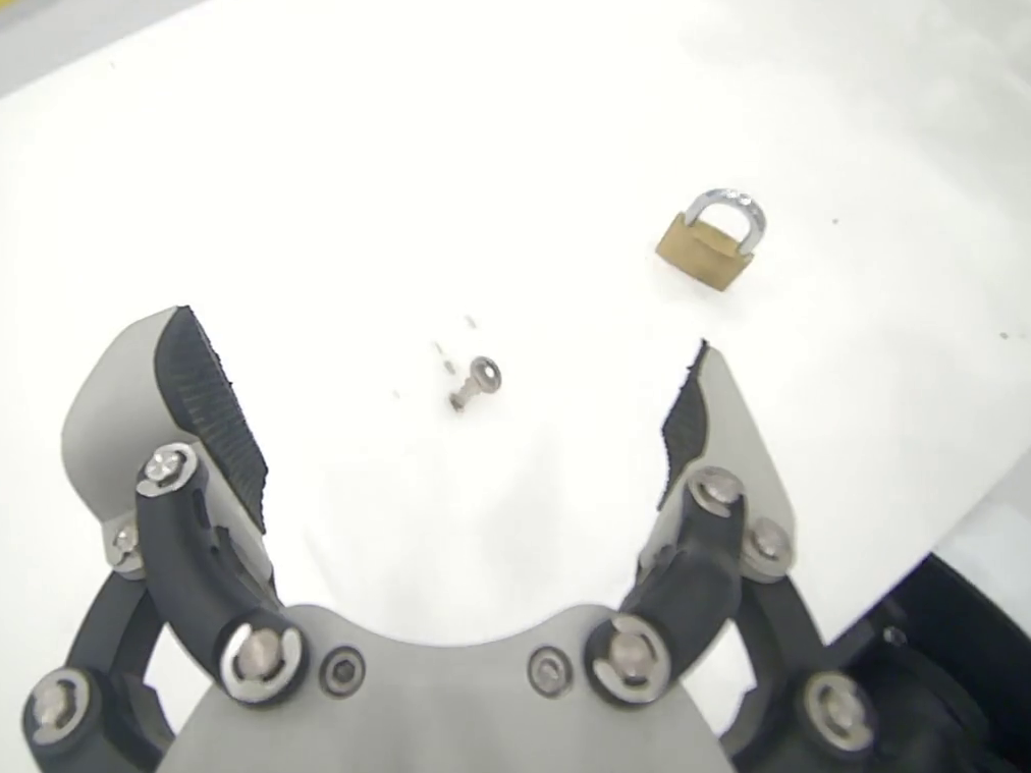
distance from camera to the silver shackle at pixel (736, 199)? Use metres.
It's 0.229 metres away.
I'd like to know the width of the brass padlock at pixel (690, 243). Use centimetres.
About 4.1 centimetres across.
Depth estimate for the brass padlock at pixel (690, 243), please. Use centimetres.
About 26.0 centimetres.
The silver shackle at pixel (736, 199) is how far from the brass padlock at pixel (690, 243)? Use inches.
1.4 inches or so.
